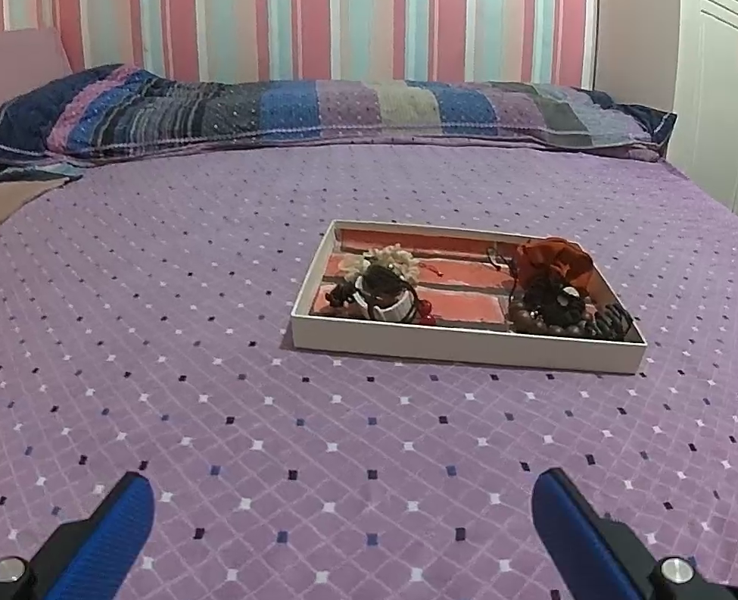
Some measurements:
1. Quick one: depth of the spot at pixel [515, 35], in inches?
About 64.2 in.
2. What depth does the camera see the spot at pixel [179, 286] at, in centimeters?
About 51.6 cm.
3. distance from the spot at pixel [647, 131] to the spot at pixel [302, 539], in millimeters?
About 1582 mm.
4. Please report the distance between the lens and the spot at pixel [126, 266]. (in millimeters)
About 573 mm.
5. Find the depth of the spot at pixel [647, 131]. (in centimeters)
About 127.8 cm.
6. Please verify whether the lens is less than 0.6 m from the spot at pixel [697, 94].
No.
